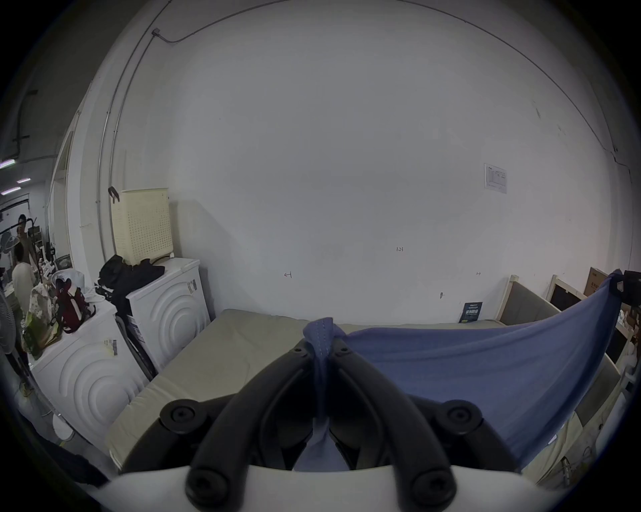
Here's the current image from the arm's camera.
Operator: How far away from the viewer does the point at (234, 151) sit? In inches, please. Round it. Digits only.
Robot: 38
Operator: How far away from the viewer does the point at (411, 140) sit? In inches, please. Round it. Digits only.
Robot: 33
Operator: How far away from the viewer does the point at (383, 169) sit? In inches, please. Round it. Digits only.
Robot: 36
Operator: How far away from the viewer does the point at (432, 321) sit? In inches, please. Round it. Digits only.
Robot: 43
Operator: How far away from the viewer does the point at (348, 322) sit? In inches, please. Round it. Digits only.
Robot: 46
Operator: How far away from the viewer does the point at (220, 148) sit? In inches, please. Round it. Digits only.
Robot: 39
